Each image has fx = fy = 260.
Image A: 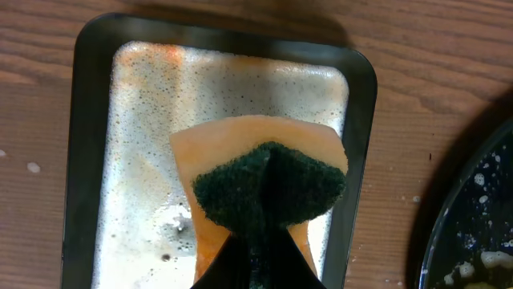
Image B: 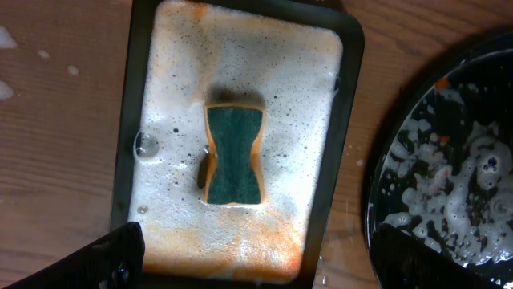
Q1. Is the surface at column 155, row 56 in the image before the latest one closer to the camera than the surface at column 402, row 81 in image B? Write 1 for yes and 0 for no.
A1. 1

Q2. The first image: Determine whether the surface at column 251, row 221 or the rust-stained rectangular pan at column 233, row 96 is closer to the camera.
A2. surface at column 251, row 221

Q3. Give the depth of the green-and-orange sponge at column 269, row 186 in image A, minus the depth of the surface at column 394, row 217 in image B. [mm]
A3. -185

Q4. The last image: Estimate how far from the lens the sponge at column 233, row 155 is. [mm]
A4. 227

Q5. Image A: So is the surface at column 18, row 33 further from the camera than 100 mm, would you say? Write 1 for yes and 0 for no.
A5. 1

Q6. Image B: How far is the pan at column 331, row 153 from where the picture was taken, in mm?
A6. 260

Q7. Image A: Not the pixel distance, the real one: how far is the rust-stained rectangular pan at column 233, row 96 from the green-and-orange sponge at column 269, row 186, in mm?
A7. 109

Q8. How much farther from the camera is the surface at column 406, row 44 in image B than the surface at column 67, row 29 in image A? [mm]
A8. 73

